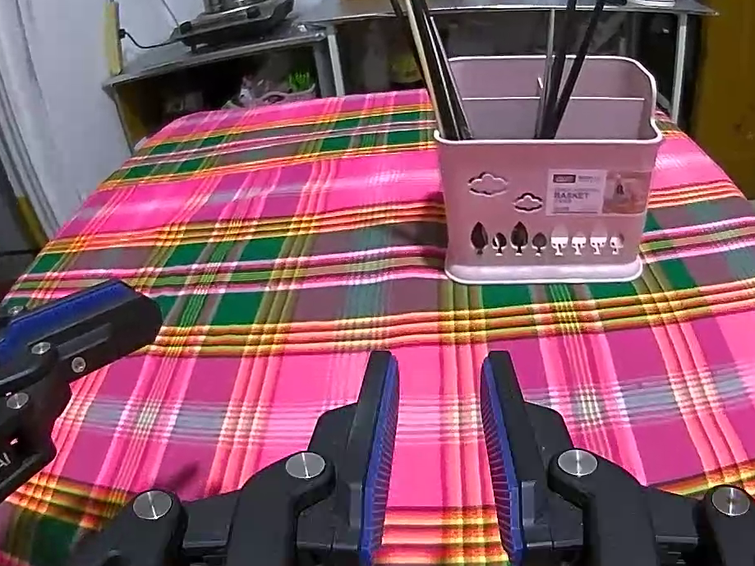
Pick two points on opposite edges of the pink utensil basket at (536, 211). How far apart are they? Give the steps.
True span ~ 14.1 cm
Edges: (440, 170), (653, 167)
Apparent span = sqrt((653 - 440)**2 + (170 - 167)**2) = 213 px
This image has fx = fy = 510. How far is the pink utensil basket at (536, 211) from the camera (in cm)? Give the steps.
Depth = focal length * true span / apparent span = 510 * 14.1 / 213 = 33.8 cm
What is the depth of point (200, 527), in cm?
6.4
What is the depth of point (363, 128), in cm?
63.2
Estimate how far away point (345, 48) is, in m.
1.475
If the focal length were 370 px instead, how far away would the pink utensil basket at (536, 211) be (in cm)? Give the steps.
Depth = focal length * true span / apparent span = 370 * 14.1 / 213 = 24.5 cm
